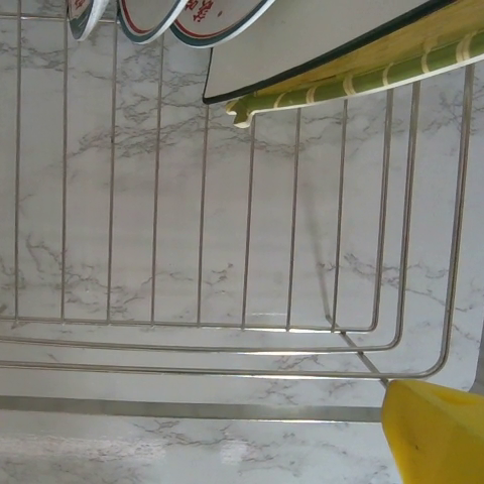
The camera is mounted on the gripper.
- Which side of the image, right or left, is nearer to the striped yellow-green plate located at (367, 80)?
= right
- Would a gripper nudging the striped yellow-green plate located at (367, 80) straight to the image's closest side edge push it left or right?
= right
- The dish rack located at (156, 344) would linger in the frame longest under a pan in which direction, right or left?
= left
